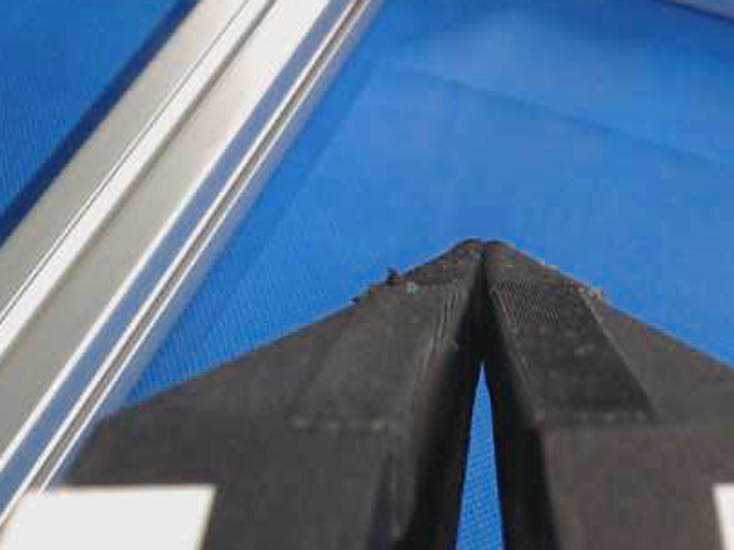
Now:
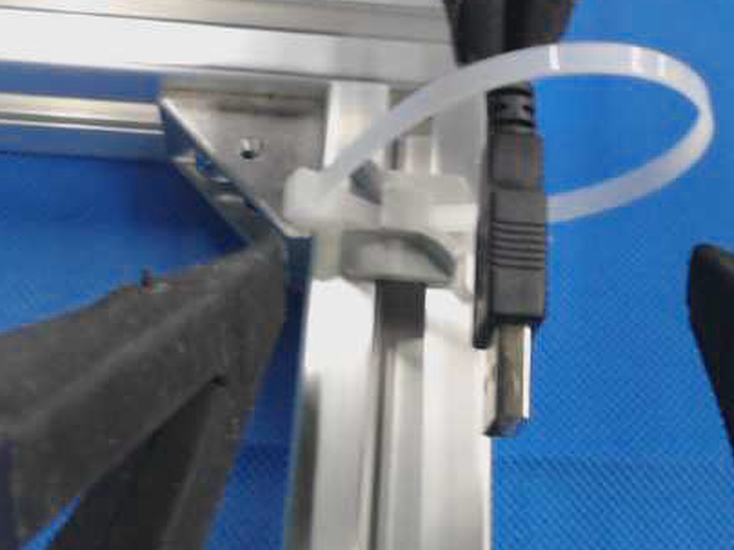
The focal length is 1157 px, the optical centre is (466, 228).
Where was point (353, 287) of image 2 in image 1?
out of view
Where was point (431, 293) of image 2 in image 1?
out of view
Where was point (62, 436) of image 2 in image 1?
on the gripper
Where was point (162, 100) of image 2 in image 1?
out of view
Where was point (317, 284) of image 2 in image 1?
out of view
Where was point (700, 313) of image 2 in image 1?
on the gripper
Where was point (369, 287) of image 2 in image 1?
out of view
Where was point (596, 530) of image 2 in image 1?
out of view
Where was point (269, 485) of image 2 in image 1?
out of view
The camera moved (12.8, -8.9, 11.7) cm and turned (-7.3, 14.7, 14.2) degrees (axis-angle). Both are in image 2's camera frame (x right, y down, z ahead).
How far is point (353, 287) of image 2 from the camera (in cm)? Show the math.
Same point in image 1: out of view, so can't triangulate
Depth ≈ 18.4 cm
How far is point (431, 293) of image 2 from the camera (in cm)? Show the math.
Same point in image 1: out of view, so can't triangulate
Depth ≈ 18.5 cm
